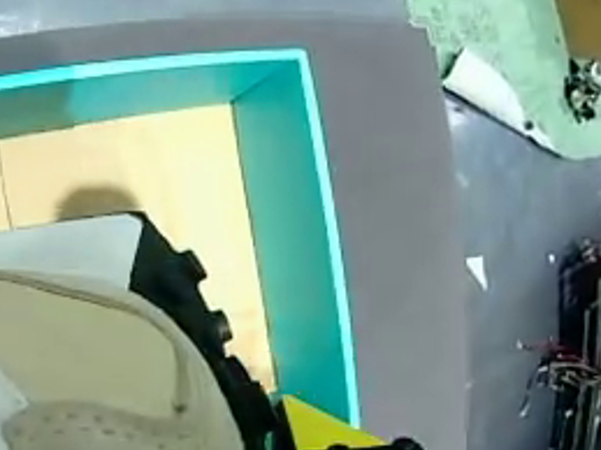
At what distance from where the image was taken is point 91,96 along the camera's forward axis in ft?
0.990

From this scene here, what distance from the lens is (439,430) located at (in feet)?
1.961

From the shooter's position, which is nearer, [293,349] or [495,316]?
[293,349]

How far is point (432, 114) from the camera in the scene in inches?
22.34

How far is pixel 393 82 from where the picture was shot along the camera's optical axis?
53.7cm

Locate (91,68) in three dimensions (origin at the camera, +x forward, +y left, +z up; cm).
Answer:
(25.8, 12.0, 9.3)

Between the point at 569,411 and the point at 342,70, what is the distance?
2320mm

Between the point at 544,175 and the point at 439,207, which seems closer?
the point at 439,207

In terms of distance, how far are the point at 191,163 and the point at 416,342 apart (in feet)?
1.103

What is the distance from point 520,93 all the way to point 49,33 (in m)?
1.882

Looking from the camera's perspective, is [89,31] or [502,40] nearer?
[89,31]

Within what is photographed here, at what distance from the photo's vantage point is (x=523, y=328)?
187.9 centimetres

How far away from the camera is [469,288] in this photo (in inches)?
66.86

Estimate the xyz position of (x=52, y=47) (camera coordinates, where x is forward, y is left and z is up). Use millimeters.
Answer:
(369, 212, 157)

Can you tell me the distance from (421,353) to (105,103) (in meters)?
0.448

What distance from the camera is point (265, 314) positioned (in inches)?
18.21

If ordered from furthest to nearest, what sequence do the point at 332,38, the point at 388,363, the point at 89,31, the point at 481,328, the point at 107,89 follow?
the point at 481,328
the point at 388,363
the point at 332,38
the point at 89,31
the point at 107,89

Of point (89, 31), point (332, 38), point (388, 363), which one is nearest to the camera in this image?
point (89, 31)

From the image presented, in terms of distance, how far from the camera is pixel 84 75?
257 millimetres

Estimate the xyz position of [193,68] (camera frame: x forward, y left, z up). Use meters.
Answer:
(0.295, 0.066, 0.100)

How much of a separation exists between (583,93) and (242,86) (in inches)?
85.71

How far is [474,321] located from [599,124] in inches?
53.23

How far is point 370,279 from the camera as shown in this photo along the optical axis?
20.79 inches
